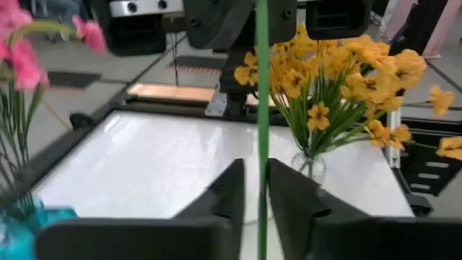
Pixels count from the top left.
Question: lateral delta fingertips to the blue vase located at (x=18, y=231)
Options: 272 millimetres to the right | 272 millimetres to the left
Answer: 272 millimetres to the left

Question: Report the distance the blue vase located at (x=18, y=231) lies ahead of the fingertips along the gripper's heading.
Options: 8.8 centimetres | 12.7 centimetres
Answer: 12.7 centimetres

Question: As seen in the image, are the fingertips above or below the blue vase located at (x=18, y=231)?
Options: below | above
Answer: above

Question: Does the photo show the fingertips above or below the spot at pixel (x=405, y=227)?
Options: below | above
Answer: above

